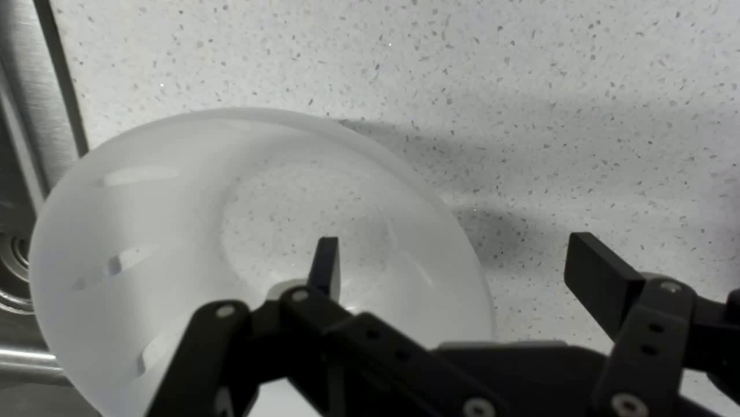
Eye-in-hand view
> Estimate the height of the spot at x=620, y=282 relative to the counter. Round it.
12 cm.
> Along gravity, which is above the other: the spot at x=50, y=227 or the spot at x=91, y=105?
The spot at x=50, y=227.
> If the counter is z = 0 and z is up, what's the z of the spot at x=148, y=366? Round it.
6 cm.
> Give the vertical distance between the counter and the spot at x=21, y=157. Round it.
0 cm.
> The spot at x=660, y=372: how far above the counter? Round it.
17 cm.
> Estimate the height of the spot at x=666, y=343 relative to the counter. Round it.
16 cm.
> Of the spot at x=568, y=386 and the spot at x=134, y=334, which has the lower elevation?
The spot at x=134, y=334.
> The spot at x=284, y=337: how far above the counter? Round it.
14 cm.
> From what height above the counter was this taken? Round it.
23 cm.
